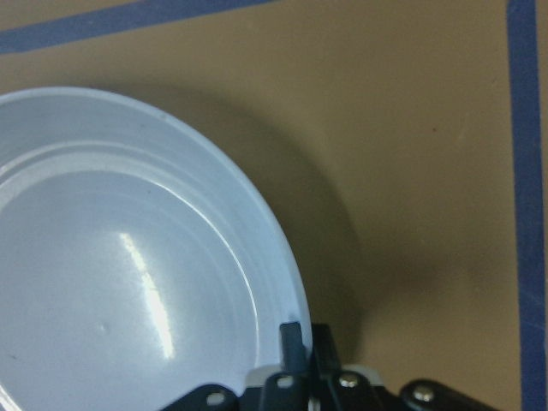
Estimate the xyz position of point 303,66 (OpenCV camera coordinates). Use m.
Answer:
(0.009, -0.052, 0.150)

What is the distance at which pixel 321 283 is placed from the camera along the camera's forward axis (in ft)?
0.534

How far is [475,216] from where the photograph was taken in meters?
0.151

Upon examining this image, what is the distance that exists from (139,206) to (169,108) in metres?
0.042

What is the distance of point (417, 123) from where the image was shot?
148 millimetres

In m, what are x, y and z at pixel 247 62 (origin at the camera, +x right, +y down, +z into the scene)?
(-0.012, -0.054, 0.153)

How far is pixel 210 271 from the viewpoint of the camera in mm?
164

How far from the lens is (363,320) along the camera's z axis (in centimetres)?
16.3

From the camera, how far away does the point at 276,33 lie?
14.9cm

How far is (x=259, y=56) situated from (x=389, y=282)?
0.103 metres

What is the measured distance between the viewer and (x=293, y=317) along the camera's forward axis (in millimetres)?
144

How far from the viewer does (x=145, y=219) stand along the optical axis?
0.537ft

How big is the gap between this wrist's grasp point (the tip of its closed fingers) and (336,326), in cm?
1.7

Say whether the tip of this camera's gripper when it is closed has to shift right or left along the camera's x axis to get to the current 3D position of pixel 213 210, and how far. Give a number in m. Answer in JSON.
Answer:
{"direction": "left", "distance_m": 0.037}

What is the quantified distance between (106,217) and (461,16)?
0.157 metres

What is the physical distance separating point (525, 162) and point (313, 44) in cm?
8.9

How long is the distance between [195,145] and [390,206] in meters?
0.078

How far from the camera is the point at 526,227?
0.149 meters

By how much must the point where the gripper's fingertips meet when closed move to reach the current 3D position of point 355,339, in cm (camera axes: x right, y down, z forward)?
(2.1, -0.3, 0.5)

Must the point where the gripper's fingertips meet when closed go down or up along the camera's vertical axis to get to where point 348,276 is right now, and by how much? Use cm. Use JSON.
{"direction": "up", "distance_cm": 3.0}

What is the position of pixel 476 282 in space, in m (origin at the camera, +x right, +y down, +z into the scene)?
(0.077, 0.031, 0.155)

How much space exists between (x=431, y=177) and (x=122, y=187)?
0.402 feet
